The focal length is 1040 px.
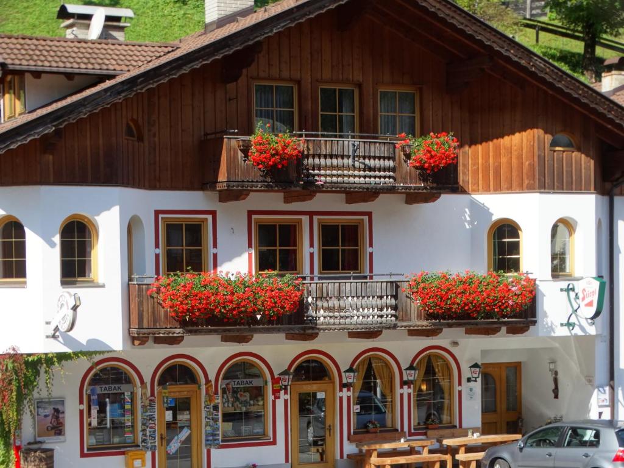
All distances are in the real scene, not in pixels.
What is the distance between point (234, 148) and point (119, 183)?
239 cm

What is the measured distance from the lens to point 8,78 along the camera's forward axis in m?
22.8

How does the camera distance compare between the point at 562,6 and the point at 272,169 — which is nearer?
the point at 272,169

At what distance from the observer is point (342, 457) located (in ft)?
77.7

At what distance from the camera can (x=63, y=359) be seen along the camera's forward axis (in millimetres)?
20656

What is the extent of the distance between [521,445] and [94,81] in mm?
11731

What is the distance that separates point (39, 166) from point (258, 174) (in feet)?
14.0

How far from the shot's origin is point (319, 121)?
22875 mm

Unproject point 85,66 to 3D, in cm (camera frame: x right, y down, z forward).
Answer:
(-471, -349, 2170)

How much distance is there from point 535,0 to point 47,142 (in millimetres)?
47179

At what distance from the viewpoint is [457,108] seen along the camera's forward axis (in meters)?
23.8

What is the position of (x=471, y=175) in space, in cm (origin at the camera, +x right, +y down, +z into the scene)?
(366, -133, 2388)

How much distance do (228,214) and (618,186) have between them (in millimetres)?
9301

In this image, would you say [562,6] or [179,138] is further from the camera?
[562,6]

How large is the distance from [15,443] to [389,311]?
8022mm

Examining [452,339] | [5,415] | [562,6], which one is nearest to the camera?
[5,415]

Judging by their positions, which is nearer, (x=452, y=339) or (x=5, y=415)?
(x=5, y=415)

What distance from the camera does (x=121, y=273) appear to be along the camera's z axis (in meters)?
20.5

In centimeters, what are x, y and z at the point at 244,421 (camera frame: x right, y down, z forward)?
(-150, 415, 2308)

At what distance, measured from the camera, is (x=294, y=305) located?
68.2 feet

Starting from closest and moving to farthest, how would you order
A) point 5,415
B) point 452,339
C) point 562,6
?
point 5,415
point 452,339
point 562,6

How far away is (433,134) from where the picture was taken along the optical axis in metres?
22.3

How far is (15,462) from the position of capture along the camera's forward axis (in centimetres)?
2070
